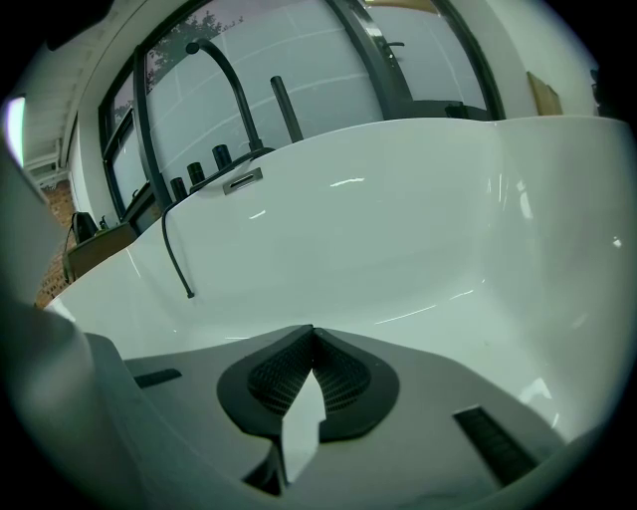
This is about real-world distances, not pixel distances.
> Straight-line distance, the spot at column 201, row 195 to the spot at column 436, row 278?
57.0 cm
> What's the straight distance from the spot at column 438, row 145 over to the spot at column 412, row 219?
15.7 cm
> Estimate the true distance between the spot at column 194, row 255 and the spot at column 387, row 222.
47.1 cm
> Depth reading at the spot at column 451, row 319?
26.0 cm
> What's the camera's distance to the spot at column 201, row 195?
28.5 cm
> Compute the depth of the spot at column 438, row 145 in camera coordinates.
20.1 cm
> So how much further back is the spot at column 194, row 255 than the spot at column 436, row 278, then?
5.0 cm
